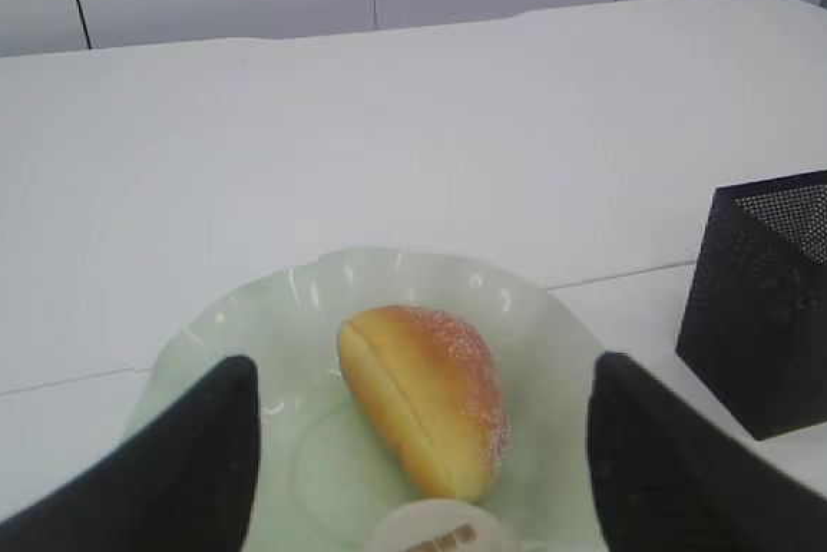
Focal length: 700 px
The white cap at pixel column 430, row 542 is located 3.1 cm from the end effector's fingertips.
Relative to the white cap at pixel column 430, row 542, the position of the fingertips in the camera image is higher.
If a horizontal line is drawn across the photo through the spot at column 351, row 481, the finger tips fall above it.
